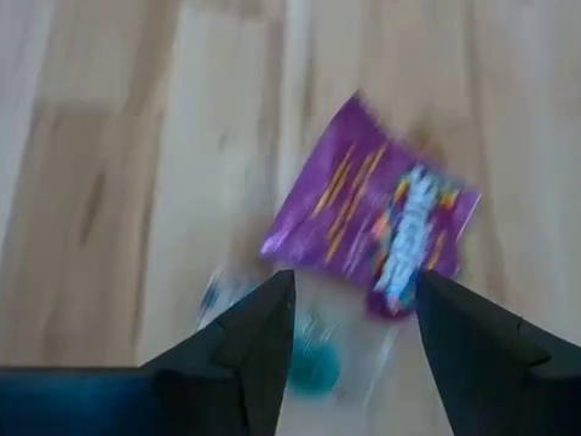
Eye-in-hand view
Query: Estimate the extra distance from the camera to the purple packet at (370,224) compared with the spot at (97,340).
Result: 2.1 centimeters.
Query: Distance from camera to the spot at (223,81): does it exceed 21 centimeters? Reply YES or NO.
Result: NO.
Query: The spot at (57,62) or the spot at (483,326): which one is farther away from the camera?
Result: The spot at (57,62).
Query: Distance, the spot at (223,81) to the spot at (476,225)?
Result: 12.2 centimeters.
